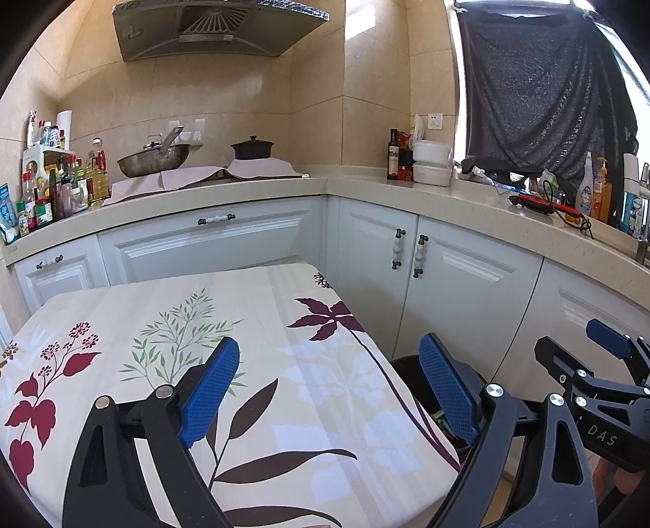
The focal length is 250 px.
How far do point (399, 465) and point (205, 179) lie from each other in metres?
0.826

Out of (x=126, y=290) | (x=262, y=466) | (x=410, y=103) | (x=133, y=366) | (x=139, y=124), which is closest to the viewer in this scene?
(x=262, y=466)

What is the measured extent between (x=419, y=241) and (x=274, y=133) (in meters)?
1.068

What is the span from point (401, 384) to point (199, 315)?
1.065 feet

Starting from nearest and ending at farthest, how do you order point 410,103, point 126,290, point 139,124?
point 126,290, point 139,124, point 410,103

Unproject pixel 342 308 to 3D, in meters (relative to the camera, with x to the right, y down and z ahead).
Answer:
(0.023, 0.059, 0.413)

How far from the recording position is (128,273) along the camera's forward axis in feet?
1.909

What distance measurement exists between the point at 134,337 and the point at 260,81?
1.379 m

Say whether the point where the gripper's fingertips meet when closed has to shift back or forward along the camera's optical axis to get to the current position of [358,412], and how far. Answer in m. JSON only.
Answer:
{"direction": "forward", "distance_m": 0.096}

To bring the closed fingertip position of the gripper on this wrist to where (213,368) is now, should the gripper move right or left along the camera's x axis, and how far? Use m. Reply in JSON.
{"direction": "left", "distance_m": 0.045}

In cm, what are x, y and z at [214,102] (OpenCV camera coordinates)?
(-58.7, -87.3, 95.8)

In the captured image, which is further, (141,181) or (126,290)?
(141,181)

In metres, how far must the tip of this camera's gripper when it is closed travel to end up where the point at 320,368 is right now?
0.176

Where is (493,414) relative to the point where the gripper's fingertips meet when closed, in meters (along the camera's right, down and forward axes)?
(0.052, 0.010, -0.074)

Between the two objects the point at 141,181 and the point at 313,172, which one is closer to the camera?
the point at 141,181

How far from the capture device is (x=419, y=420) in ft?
0.695

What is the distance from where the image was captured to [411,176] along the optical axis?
3.429ft

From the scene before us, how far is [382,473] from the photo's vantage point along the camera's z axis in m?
0.161

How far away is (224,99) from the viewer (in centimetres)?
98.1

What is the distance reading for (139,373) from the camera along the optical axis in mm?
235

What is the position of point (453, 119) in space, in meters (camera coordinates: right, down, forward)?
(0.589, -0.727, 0.907)

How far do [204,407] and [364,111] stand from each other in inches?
45.92

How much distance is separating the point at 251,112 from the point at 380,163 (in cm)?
74.9

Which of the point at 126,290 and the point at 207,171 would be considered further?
the point at 207,171

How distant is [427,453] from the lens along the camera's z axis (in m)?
0.174

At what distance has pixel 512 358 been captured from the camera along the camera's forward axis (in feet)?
1.492

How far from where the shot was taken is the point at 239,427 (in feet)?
0.655
